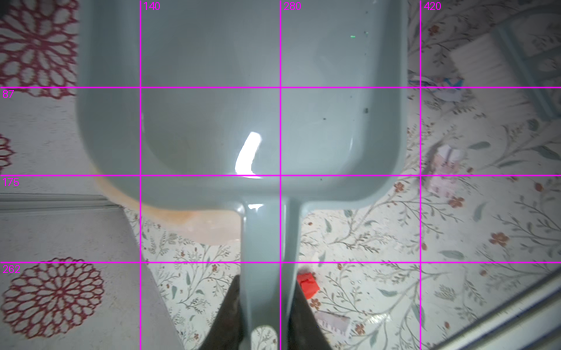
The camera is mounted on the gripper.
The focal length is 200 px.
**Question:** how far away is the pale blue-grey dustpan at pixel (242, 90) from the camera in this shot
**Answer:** 9.0 centimetres

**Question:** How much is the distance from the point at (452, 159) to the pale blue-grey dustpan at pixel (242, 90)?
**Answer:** 36.7 centimetres

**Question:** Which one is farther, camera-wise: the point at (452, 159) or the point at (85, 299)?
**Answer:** The point at (85, 299)

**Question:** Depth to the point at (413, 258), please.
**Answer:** 31.2 centimetres

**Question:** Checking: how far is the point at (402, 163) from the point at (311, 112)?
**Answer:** 4.5 centimetres

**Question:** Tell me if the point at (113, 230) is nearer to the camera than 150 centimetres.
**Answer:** Yes

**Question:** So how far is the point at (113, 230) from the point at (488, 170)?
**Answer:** 90.9 centimetres

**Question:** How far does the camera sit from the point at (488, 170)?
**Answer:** 28.4 centimetres

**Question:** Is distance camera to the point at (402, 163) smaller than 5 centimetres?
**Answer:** No

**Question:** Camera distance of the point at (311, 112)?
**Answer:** 9.6 centimetres

